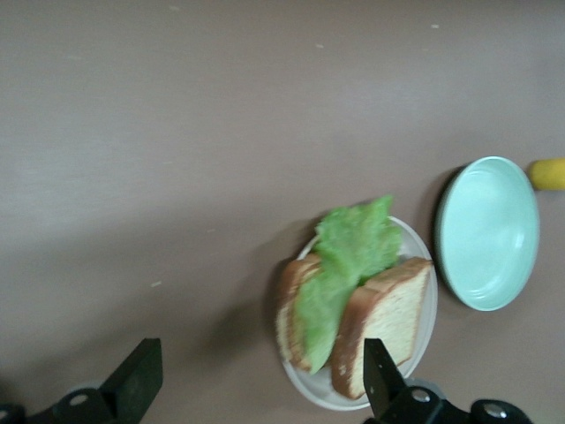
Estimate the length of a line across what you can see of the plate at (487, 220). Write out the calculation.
Physical size ≈ 20.1 cm
Opposite edges: (487, 157), (487, 310)
Size in pixels = 310 - 157 = 153 px
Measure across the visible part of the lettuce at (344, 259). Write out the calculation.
Physical size ≈ 14.5 cm
Opposite edges: (301, 322), (390, 196)
Size in pixels = sqrt((390 - 301)^2 + (322 - 196)^2) = 154 px
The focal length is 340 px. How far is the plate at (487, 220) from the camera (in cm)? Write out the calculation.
Depth = focal length * physical size / size in pixels = 340 * 20.1 / 153 = 44.7 cm
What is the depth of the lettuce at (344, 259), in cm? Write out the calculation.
Depth = focal length * physical size / size in pixels = 340 * 14.5 / 154 = 32.0 cm
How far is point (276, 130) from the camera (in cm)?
32.7
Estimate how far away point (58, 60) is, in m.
0.25
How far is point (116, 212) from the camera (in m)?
0.27
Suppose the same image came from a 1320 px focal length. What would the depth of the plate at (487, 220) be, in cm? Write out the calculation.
Depth = focal length * physical size / size in pixels = 1320 * 20.1 / 153 = 173.4 cm
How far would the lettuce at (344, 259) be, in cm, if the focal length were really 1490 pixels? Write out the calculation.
Depth = focal length * physical size / size in pixels = 1490 * 14.5 / 154 = 140.3 cm
